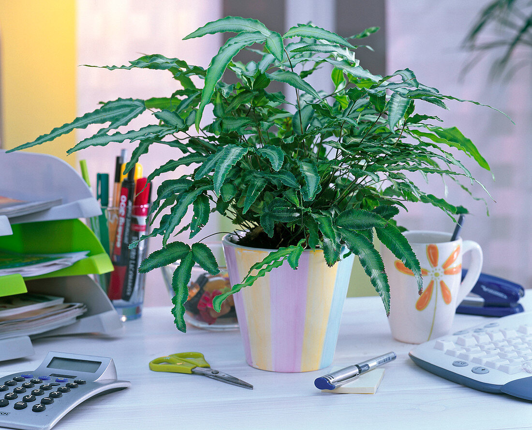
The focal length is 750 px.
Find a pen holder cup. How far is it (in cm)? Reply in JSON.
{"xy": [127, 260], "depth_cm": 81.8}
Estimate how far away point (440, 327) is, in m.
0.730
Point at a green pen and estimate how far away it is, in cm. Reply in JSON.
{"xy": [104, 221], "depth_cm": 83.0}
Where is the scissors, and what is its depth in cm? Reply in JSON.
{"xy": [193, 367], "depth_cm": 66.5}
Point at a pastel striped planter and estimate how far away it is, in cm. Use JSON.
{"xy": [288, 309], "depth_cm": 63.8}
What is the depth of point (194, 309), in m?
0.781
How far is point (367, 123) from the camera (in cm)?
67.0
